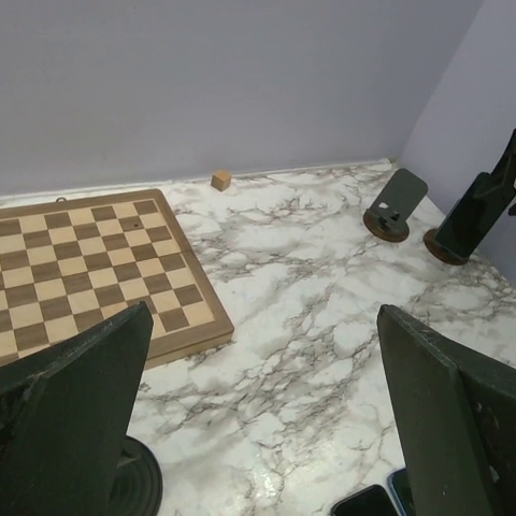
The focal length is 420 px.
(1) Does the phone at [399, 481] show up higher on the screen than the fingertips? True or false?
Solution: false
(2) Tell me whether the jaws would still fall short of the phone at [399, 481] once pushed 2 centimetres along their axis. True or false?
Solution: true
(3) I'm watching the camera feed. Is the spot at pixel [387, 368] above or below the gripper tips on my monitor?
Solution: below
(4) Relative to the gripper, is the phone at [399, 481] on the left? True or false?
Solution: false
